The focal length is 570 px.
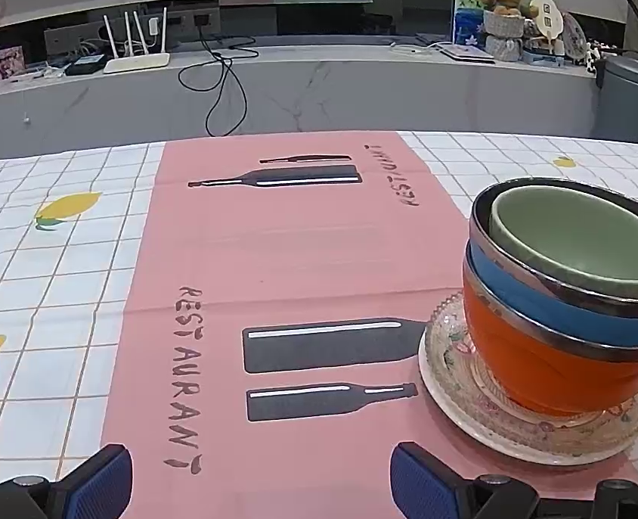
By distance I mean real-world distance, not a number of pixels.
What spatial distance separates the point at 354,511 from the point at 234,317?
16.9 cm

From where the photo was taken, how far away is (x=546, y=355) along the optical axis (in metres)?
0.233

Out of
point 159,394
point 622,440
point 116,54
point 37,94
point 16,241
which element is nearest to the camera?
point 622,440

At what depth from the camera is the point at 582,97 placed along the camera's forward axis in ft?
5.572

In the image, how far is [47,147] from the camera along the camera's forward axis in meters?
1.553

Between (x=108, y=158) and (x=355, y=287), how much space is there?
382 mm

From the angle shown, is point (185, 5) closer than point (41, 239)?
No

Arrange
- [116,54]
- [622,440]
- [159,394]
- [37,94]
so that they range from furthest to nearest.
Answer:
1. [116,54]
2. [37,94]
3. [159,394]
4. [622,440]

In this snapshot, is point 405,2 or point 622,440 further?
point 405,2

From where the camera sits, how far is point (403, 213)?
0.512 meters

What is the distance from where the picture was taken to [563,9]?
5.857ft

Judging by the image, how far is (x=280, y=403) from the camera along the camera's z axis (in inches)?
12.25

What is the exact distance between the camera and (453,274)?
0.429 metres

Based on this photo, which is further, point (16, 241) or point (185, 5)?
point (185, 5)

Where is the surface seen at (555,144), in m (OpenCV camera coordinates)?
(0.327, -0.163, 0.720)

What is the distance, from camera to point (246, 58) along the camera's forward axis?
5.192ft

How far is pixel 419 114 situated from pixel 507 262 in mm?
1527

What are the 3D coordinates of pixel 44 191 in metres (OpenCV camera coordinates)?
(-0.295, -0.080, 0.560)

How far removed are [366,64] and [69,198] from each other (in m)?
1.226

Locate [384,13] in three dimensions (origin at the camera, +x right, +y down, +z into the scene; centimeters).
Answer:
(23.5, -83.4, 178.6)

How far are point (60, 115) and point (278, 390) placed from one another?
58.72 inches

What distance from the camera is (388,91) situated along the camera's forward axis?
163.4 centimetres

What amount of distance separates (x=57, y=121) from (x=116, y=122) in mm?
181
